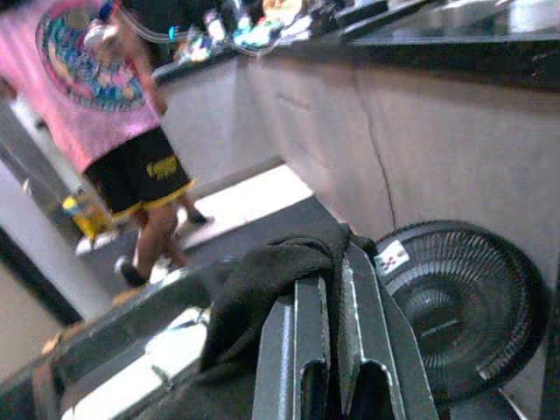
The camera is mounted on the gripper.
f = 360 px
- Say the depth of the dark cloth near (263, 280). I need it in centimeters.
- Around 8.6 centimeters.
- Range to pixel (404, 376)? I need it in centimeters.
- It's roughly 6.4 centimeters from the lens.
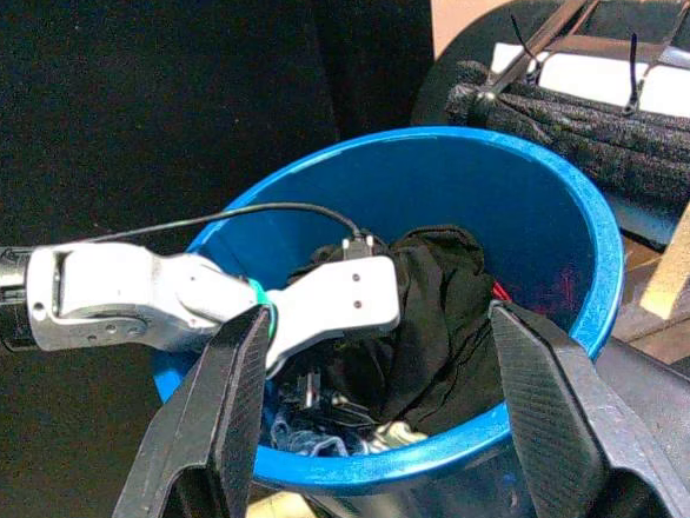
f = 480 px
- Say the depth of pixel (126, 51). I need it in centimeters.
- Around 41.8 centimeters.
- Range to pixel (180, 490)? I need it in centimeters.
- It's roughly 6.5 centimeters from the lens.
